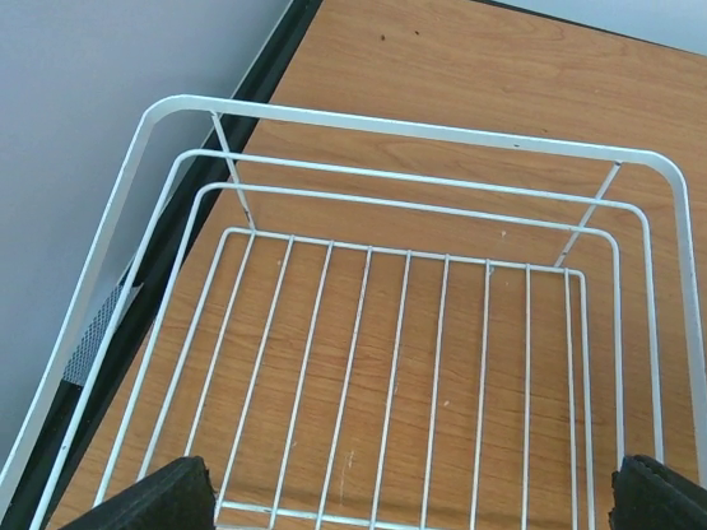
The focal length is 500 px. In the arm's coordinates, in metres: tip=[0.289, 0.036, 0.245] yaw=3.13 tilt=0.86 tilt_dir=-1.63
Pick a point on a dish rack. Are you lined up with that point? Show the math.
Dish rack: pixel (442, 274)
Going straight down, the gripper lands at: (388, 515)
Error right in the image ≈ 0.038 m
Error up in the image ≈ 0.169 m
Image right, in the arm's axes = (cos(yaw), sin(yaw)) = (cos(3.13), sin(3.13)) = (-1.000, 0.012)
Image up, in the arm's axes = (-sin(yaw), cos(yaw)) = (-0.012, -1.000)
Move = error right × image right + error up × image up = 0.038 × (-1.000, 0.012) + 0.169 × (-0.012, -1.000) = (-0.040, -0.169) m
New position = tip + move = (0.289, 0.036) + (-0.040, -0.169) = (0.249, -0.133) m
Length of the move = √((-0.040)² + (-0.169)²) = 0.174 m
Lined up (within 0.02 m)? 0.174 ≥ 0.02, so no
